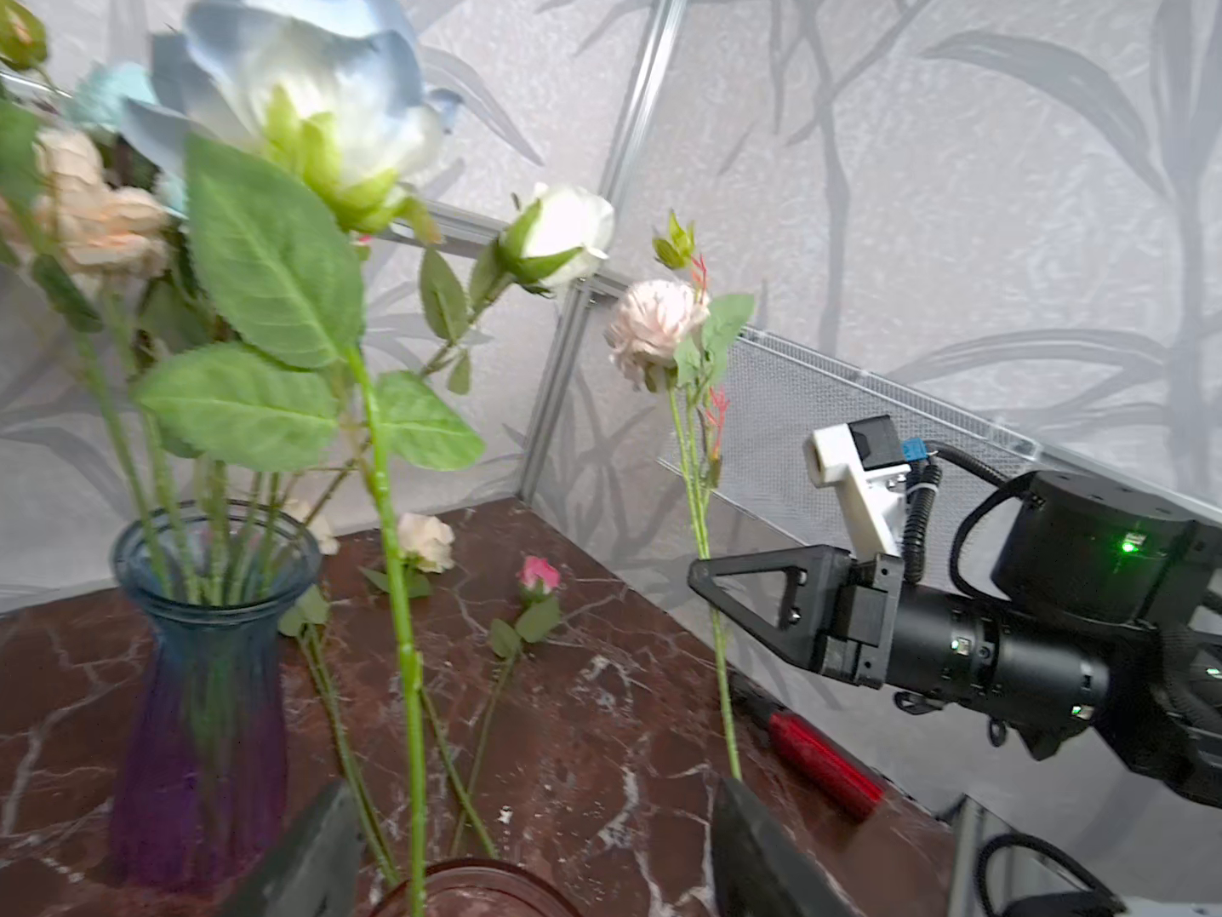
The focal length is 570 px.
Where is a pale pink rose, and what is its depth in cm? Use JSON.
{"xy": [658, 309], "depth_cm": 37.1}
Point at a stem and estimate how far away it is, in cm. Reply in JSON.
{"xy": [465, 795], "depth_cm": 47.9}
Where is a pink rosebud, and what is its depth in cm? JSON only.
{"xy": [539, 575], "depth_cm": 72.4}
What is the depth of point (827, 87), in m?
0.68
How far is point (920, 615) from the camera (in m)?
0.31
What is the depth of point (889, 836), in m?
0.59
